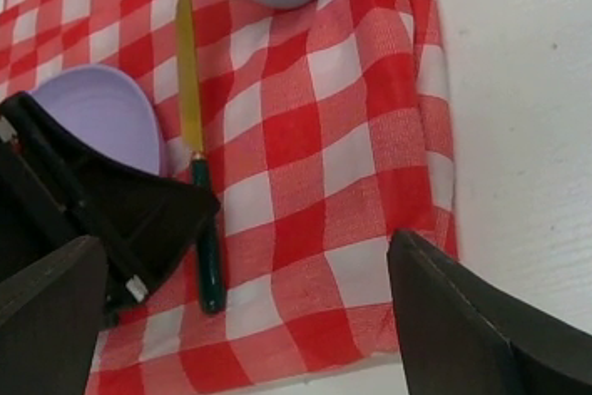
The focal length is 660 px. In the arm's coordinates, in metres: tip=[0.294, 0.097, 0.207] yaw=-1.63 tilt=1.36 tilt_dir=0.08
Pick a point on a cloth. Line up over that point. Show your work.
Cloth: at (326, 123)
Where the gripper would land: (491, 353)
Offset right in the image ≈ -0.056 m
Offset up in the image ≈ 0.116 m
Image right, in the arm's axes = (cos(yaw), sin(yaw)) = (cos(-1.63), sin(-1.63)) = (-0.059, -0.998)
Image up, in the arm's axes = (-sin(yaw), cos(yaw)) = (0.998, -0.059)
Move = offset right × image right + offset up × image up = -0.056 × (-0.059, -0.998) + 0.116 × (0.998, -0.059) = (0.119, 0.049) m
Goal = tip + move = (0.294, 0.097) + (0.119, 0.049) = (0.413, 0.146) m
Length of the move = √(0.119² + 0.049²) = 0.129 m
Lined up to begin with (within 0.02 m)? 0.129 ≥ 0.02, so no
